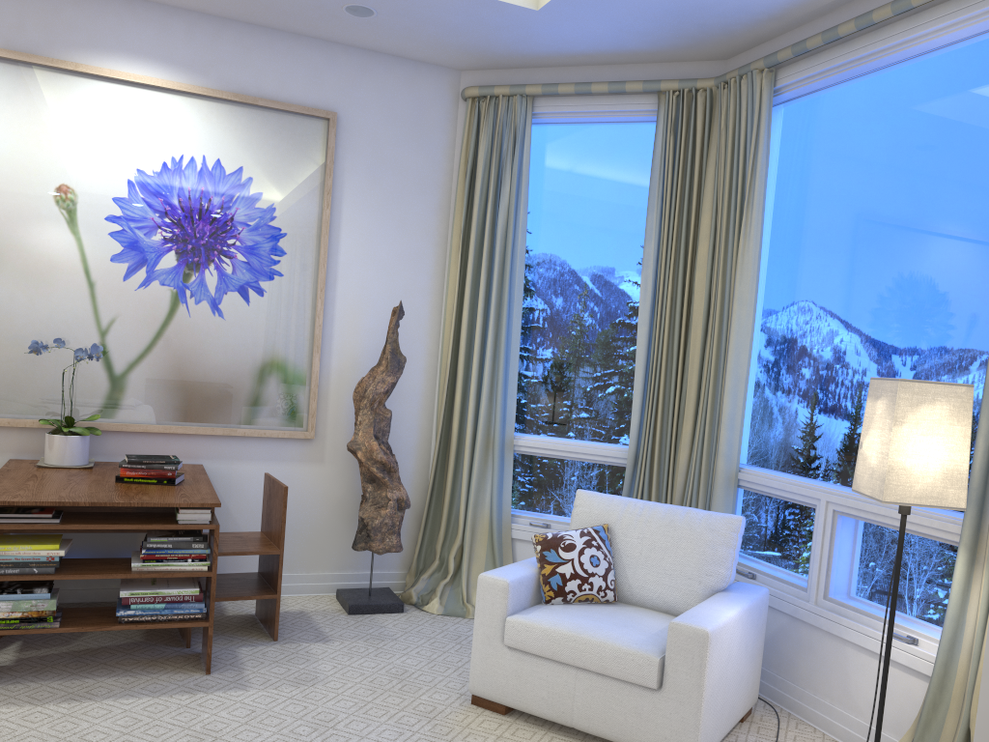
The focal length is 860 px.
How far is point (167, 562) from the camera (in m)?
2.965
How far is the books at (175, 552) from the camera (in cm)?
296.3
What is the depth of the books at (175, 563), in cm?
297.1
